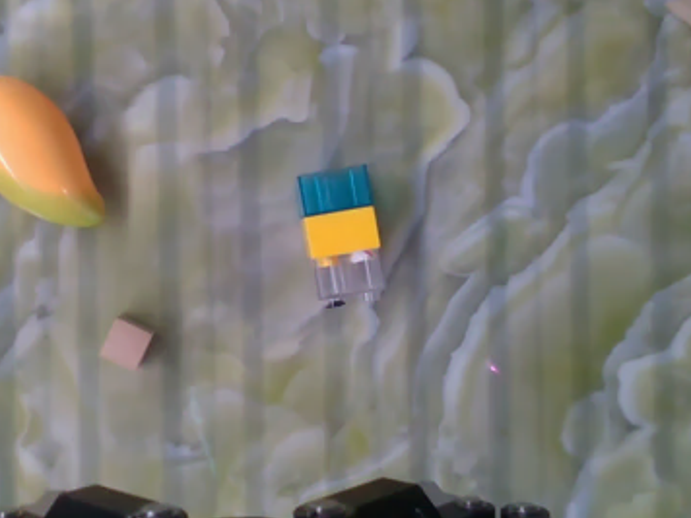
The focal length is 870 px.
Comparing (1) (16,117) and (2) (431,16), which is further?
(2) (431,16)

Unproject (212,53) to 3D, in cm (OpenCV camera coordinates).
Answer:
(-6.4, -9.9, 41.8)

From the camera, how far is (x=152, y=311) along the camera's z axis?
0.417m

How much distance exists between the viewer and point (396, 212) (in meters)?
0.429

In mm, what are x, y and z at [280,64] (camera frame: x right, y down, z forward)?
(-31, -94, 422)

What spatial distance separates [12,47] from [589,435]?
1.099ft

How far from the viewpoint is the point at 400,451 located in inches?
16.97

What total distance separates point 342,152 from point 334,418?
129mm

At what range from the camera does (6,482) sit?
0.409 metres

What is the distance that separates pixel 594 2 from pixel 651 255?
12.5 cm

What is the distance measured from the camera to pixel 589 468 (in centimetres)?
44.1

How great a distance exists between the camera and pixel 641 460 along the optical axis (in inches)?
17.48

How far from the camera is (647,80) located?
442 millimetres

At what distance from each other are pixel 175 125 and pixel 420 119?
0.389ft

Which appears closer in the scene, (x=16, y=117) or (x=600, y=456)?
(x=16, y=117)

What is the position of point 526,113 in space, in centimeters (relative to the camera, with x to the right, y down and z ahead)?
(8.7, -7.1, 43.5)

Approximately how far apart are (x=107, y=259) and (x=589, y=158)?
0.238m

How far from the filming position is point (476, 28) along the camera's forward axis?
17.01 inches

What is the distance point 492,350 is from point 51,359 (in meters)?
0.213

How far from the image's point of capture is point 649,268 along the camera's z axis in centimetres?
44.3

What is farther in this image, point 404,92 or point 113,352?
point 404,92
